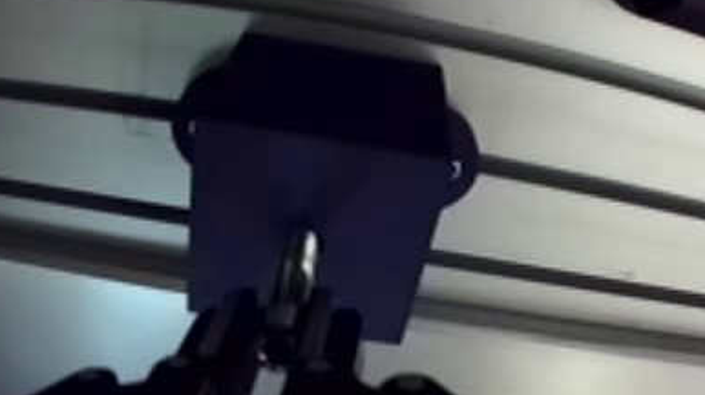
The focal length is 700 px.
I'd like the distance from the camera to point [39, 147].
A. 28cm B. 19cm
A
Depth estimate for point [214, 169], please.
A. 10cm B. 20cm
B
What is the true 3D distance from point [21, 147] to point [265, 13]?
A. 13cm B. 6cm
A
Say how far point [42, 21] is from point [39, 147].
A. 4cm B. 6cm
B
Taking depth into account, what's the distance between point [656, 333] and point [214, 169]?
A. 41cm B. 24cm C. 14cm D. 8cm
B
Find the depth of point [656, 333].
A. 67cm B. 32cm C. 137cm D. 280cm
B
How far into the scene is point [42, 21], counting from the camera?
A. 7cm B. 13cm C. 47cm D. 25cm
D
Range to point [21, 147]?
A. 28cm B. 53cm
A
